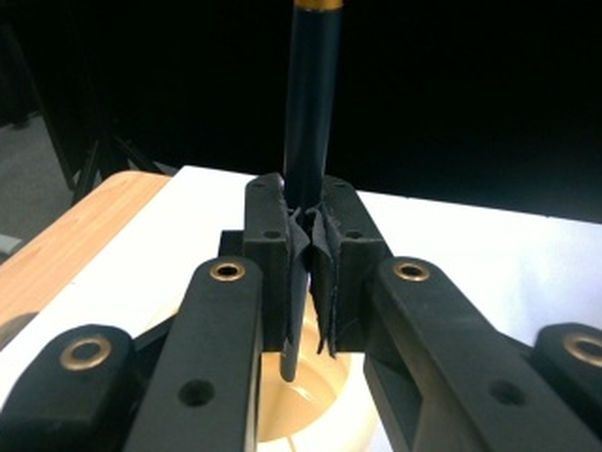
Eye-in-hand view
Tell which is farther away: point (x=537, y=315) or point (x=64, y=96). Point (x=64, y=96)
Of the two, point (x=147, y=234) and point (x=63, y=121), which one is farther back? Point (x=63, y=121)
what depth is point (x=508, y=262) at About 360mm
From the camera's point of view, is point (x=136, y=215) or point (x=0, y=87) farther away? Point (x=0, y=87)
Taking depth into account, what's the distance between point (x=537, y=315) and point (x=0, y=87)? About 2627mm
